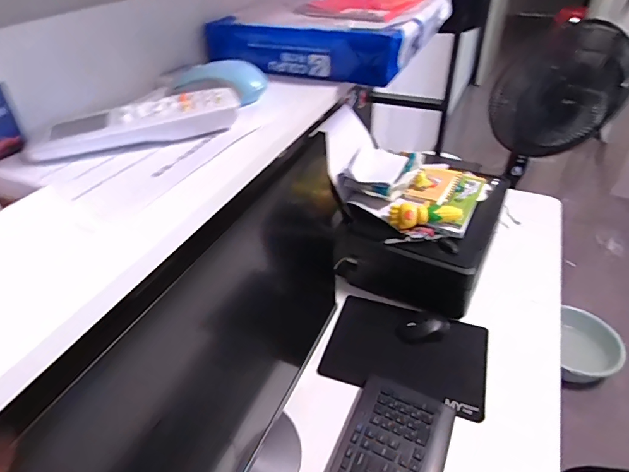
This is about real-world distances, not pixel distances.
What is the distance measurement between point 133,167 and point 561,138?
159.7 cm

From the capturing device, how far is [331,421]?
2.309 ft

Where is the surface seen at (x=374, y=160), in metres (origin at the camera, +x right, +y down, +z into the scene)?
(0.143, -0.179, 1.009)

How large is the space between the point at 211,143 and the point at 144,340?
0.518 meters

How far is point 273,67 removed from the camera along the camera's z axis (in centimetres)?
47.0

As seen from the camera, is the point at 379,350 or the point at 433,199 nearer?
the point at 379,350

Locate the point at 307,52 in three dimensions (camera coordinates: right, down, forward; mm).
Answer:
(-8, -192, 444)

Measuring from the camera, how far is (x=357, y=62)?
430mm

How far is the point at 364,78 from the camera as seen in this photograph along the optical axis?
446 mm

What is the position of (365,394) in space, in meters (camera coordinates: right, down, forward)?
(0.085, 0.266, 0.711)

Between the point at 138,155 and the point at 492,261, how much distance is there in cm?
101.7

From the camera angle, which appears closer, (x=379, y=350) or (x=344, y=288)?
(x=379, y=350)

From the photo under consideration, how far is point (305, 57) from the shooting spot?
44.8 centimetres

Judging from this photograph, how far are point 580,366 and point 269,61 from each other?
71.09 inches

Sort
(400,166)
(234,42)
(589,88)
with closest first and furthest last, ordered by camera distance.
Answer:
(234,42) < (400,166) < (589,88)

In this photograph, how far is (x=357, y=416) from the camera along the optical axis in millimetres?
683

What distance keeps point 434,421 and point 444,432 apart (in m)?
0.021

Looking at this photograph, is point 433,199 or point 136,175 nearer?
point 136,175

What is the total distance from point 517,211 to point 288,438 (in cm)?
84.9

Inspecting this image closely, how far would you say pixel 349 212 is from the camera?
2.931 feet

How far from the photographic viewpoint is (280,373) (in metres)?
0.790

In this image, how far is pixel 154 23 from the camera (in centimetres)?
48.0

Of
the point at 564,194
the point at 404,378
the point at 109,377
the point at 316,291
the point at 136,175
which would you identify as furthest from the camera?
the point at 564,194
